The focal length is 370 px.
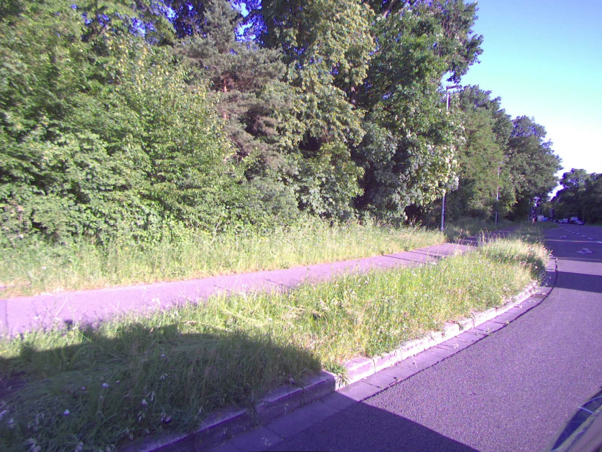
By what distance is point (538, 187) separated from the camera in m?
65.2

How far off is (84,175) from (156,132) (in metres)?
2.37

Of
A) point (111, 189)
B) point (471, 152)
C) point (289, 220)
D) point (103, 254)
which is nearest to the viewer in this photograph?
point (103, 254)

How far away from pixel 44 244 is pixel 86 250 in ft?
2.48

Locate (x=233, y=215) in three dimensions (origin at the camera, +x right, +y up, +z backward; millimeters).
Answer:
(-1880, 287, -10275)

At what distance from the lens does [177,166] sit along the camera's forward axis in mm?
8972

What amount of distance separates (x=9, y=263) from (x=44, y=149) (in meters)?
2.06

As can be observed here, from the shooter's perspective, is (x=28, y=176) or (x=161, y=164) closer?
(x=28, y=176)

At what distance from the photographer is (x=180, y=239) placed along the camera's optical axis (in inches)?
342

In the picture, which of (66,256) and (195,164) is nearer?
(66,256)

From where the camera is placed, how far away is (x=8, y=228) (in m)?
7.04

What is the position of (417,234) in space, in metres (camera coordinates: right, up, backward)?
(5.49, -0.37, -17.87)

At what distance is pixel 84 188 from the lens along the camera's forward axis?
288 inches

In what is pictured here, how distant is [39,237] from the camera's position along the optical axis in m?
7.34

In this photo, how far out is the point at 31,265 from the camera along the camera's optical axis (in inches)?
258

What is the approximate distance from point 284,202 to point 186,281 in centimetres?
693

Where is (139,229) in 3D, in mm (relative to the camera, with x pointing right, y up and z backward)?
(-3710, -86, -8465)

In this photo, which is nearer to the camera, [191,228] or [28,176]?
[28,176]

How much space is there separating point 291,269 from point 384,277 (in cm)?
315

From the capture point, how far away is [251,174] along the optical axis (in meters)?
14.8

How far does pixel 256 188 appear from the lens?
12.1m

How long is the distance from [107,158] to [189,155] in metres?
1.87

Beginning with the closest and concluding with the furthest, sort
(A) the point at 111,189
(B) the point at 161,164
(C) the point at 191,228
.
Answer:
(A) the point at 111,189 → (B) the point at 161,164 → (C) the point at 191,228
